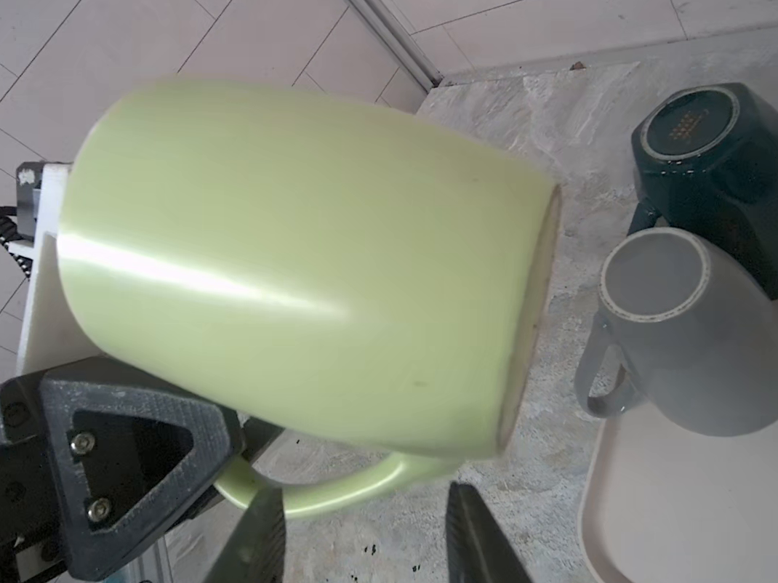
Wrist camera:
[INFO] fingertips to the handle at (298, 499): 0.033 m
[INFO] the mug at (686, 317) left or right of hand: Right
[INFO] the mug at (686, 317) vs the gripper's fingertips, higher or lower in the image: Higher
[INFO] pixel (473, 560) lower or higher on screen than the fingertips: Lower
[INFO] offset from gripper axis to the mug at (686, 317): Right: 0.149 m, down: 0.050 m
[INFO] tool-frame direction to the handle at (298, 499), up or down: Down
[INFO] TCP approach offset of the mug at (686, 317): 0.127 m
